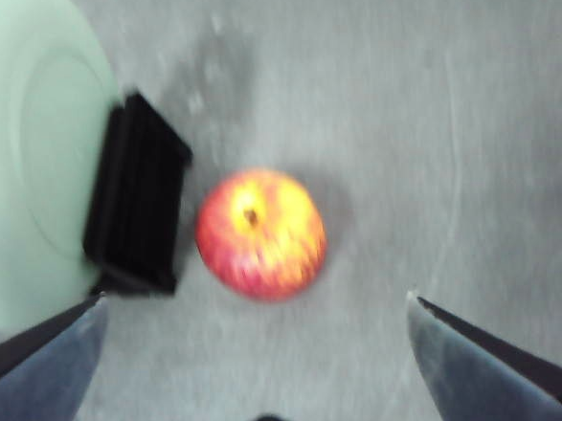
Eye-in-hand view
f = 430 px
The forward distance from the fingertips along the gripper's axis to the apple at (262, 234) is 9.7 centimetres.
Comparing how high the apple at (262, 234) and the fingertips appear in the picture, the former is higher.
